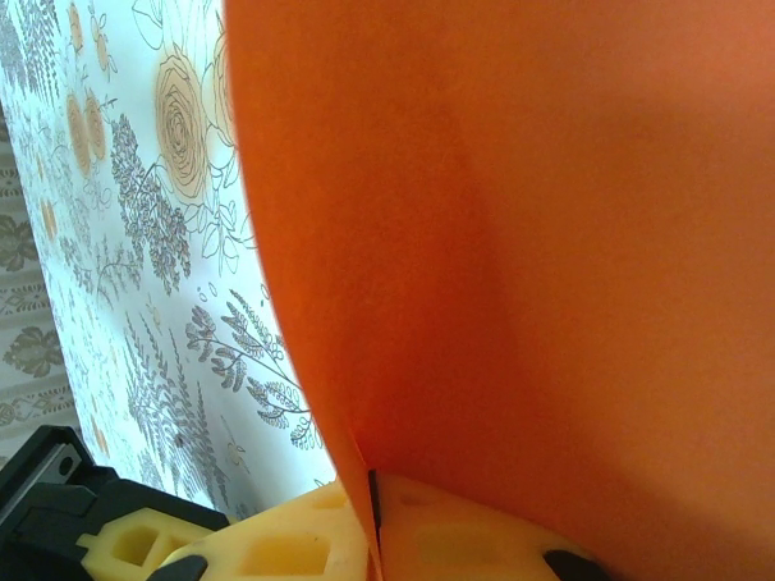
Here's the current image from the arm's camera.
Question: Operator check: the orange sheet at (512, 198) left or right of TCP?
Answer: Right, I think.

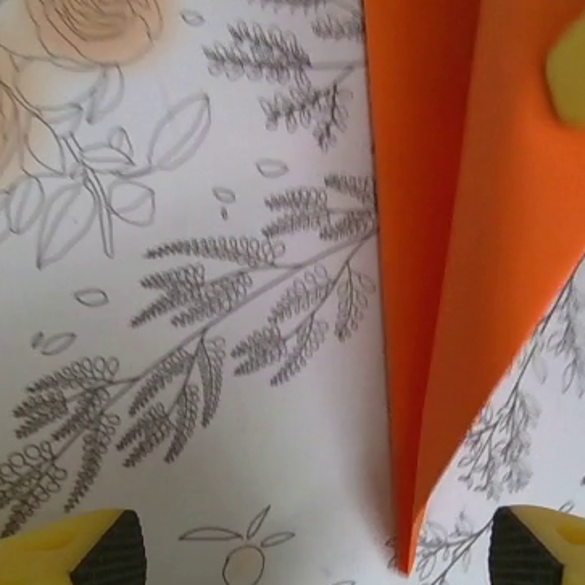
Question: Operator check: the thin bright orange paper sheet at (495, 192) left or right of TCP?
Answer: Right, I think.

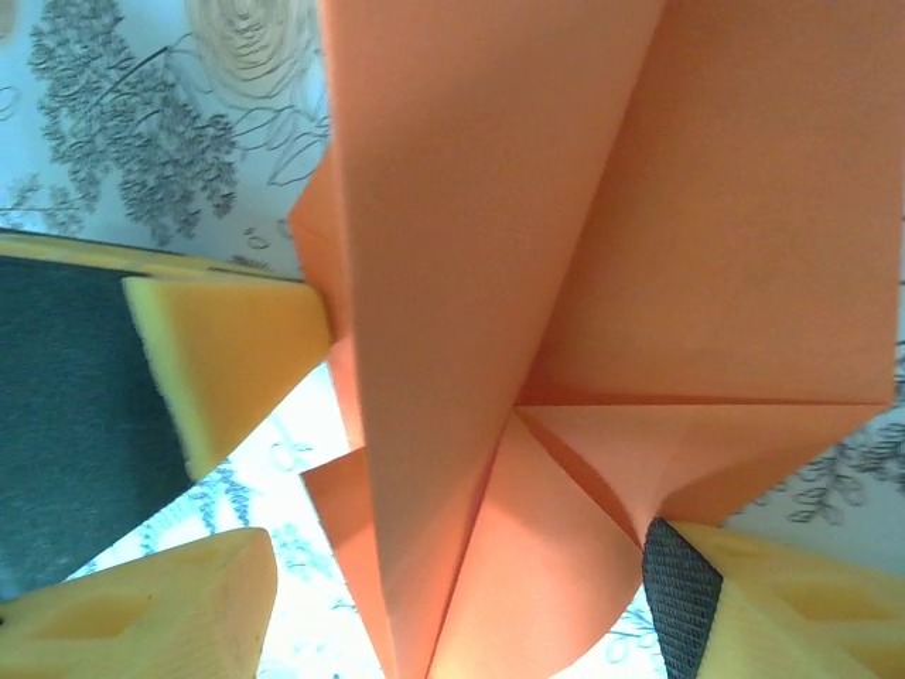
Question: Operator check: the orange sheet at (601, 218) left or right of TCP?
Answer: Right, I think.

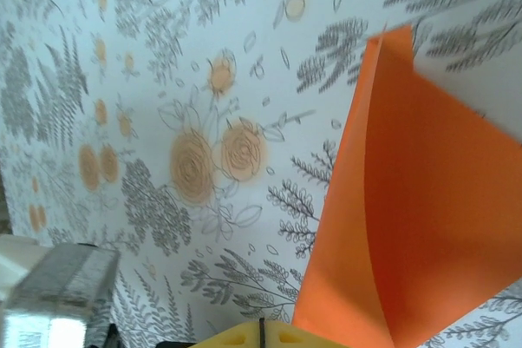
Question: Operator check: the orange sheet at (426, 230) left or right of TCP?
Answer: Right, I think.

